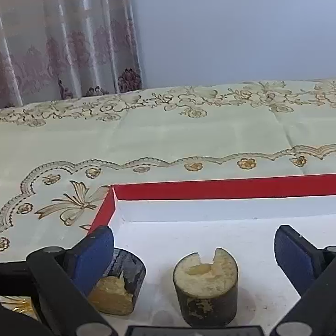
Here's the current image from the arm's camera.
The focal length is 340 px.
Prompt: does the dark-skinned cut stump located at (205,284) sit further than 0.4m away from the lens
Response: no

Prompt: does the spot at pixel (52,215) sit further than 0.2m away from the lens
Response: yes

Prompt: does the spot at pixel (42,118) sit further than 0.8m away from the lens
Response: no

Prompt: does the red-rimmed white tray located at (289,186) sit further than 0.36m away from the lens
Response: no

